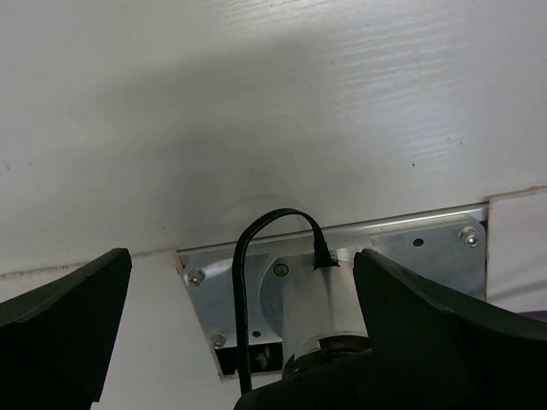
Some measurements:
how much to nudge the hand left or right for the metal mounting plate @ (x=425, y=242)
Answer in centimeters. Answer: 11.4 cm right
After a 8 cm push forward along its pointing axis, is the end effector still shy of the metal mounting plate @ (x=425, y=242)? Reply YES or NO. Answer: NO
